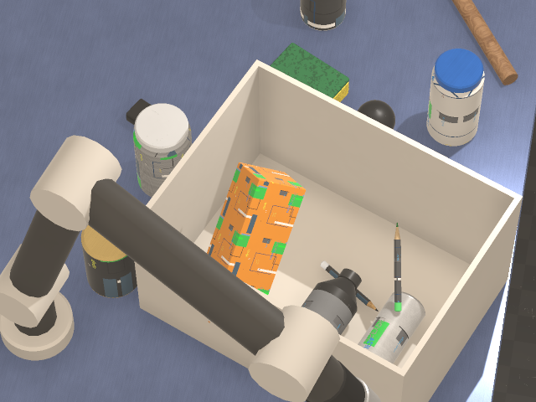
the camera and the jar located at (455, 97) more than 2.1 m apart? Reply YES or NO. -> YES
Depth estimate for pixel (396, 254), please. I need it in meters. Leave out the unit. -> 2.91
Quick check: how far is the box located at (256, 224) from pixel (408, 182) (meters)? Leave out the unit. -> 0.22
